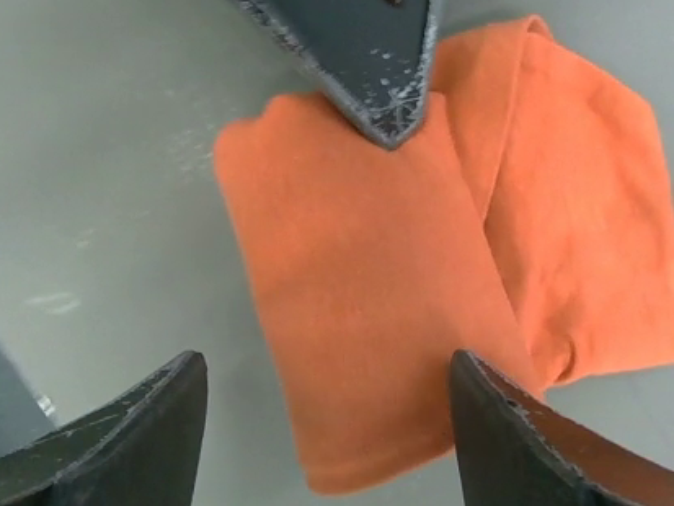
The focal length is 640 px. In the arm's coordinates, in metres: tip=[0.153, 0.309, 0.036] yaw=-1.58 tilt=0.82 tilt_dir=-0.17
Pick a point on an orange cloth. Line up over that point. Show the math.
Orange cloth: pixel (513, 237)
Going straight down, the gripper lands at: (328, 366)
Gap right in the image: about 0.052 m
Gap up in the image: about 0.030 m
Image right, in the arm's axes = (cos(yaw), sin(yaw)) = (cos(-1.58), sin(-1.58)) = (-0.009, -1.000)
Image up, in the arm's axes = (-sin(yaw), cos(yaw)) = (1.000, -0.009)
Move = gap right * image right + gap up * image up = 0.052 * (-0.009, -1.000) + 0.030 * (1.000, -0.009) = (0.030, -0.052) m
Target = tip + move = (0.153, 0.309) + (0.030, -0.052) = (0.183, 0.257) m
Length of the move = sqrt(0.030^2 + (-0.052)^2) = 0.060 m
Lined up already (within 0.02 m)? 0.060 >= 0.02, so no
